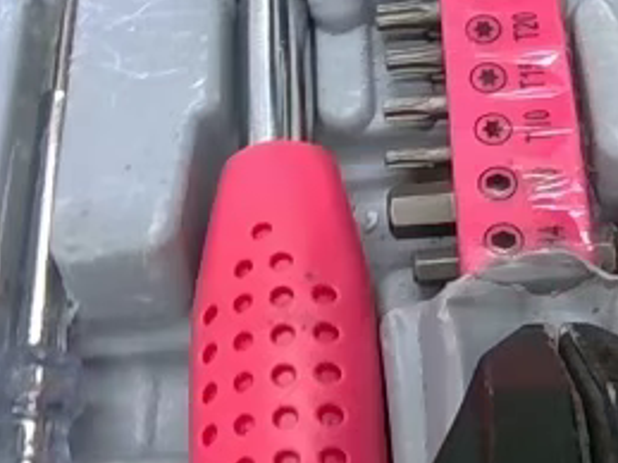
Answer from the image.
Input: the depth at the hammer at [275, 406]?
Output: Approximately 10cm.
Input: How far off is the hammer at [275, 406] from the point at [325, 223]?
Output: Around 2cm, point to point.
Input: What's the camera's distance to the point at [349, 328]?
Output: 10cm, roughly.
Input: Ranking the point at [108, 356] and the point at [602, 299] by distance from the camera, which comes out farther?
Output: The point at [108, 356] lies farther out.
